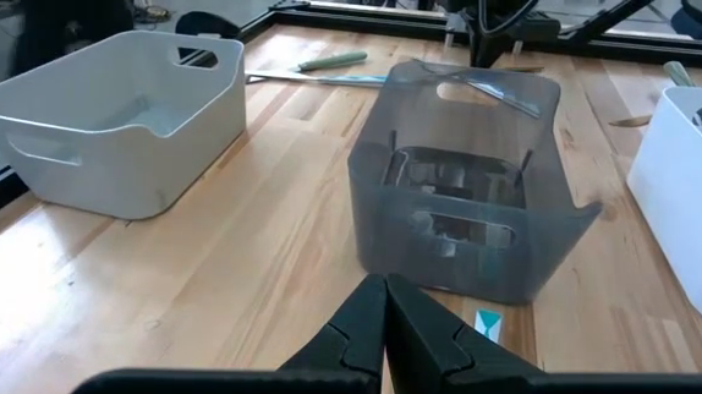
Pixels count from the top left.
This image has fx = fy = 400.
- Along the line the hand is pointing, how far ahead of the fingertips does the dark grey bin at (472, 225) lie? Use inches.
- Moving straight along its axis, the tool tip reaches the level of the dark grey bin at (472, 225) after 4 in.
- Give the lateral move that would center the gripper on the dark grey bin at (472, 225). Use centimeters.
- The arm's lateral step to align the jaws with the dark grey bin at (472, 225) is 6 cm to the right.
